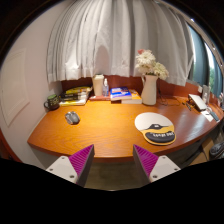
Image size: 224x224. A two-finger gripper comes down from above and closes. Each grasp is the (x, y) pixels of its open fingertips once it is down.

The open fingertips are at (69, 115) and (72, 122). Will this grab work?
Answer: No

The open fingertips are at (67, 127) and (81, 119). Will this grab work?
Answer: No

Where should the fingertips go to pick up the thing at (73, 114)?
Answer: [[66, 122], [78, 115]]

